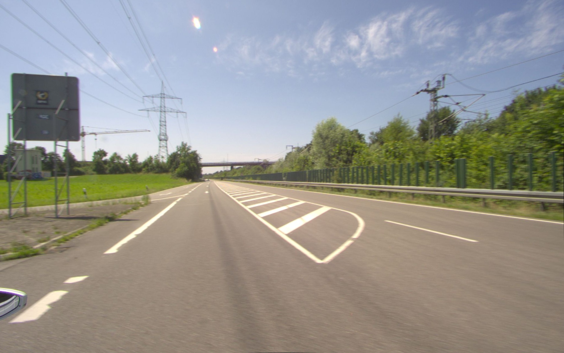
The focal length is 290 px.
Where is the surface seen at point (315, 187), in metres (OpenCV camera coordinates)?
(3.23, 0.53, 28.51)

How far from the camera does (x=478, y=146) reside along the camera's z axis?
47.7 ft

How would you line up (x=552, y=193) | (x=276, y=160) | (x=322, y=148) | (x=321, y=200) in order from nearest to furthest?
(x=552, y=193) → (x=321, y=200) → (x=322, y=148) → (x=276, y=160)

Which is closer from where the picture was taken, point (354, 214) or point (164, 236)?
point (164, 236)

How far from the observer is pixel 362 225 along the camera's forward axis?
27.4ft

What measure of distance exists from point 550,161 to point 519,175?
1221mm

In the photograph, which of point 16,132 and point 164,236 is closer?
point 164,236

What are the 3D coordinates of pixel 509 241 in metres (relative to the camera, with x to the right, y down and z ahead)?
(4.72, 1.19, 5.98)

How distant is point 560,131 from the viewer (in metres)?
10.8

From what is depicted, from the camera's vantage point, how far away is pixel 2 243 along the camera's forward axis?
6.51 meters

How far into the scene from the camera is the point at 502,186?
514 inches

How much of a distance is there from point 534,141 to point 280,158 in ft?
164

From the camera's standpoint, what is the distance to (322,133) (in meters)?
31.1

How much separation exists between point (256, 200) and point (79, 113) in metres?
9.83

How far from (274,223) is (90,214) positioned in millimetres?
7981

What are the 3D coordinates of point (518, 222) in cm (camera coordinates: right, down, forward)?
(666, 110, 815)

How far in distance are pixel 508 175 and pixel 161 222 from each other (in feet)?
46.4

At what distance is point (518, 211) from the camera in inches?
378

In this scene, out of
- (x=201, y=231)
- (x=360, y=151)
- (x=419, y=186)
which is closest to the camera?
(x=201, y=231)

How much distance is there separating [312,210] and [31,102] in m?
12.0

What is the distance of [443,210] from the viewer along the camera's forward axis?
435 inches

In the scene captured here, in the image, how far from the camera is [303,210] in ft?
39.8

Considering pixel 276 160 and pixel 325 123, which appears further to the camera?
pixel 276 160
